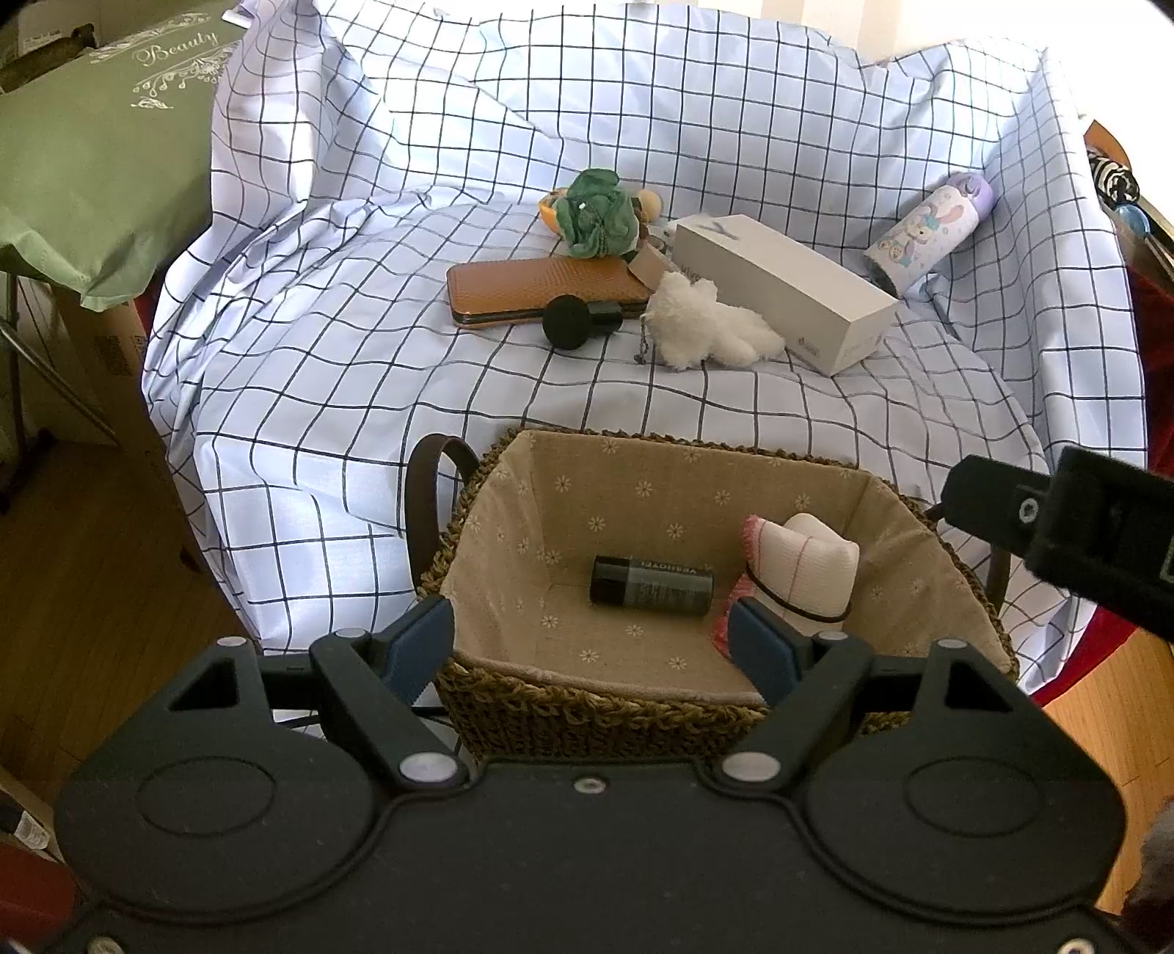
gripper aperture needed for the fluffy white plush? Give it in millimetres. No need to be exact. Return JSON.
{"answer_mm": 81}
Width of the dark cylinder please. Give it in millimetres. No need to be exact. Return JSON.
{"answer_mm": 27}
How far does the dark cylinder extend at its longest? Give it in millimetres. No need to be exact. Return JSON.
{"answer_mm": 68}
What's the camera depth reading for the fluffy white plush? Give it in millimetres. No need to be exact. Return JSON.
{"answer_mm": 333}
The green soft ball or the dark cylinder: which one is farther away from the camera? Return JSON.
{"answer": "green soft ball"}
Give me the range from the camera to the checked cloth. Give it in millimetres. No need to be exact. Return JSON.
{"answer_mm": 350}
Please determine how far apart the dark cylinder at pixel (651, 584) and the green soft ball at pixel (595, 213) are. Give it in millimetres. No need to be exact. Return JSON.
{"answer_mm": 287}
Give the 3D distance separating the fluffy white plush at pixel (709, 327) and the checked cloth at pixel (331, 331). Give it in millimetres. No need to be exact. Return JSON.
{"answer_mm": 261}
